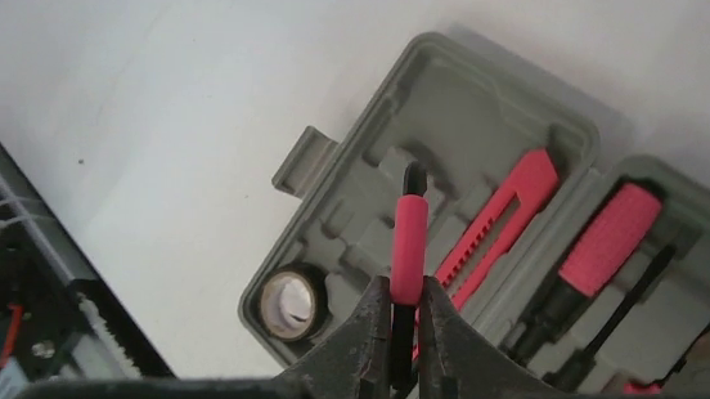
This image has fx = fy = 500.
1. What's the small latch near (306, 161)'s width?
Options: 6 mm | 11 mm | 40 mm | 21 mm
21 mm
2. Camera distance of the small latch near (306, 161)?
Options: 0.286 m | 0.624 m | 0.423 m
0.286 m
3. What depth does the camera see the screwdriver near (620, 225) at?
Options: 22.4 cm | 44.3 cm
22.4 cm
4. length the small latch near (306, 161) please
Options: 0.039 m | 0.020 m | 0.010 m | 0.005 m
0.039 m
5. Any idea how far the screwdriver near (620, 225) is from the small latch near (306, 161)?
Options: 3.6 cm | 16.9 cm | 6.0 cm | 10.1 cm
16.9 cm
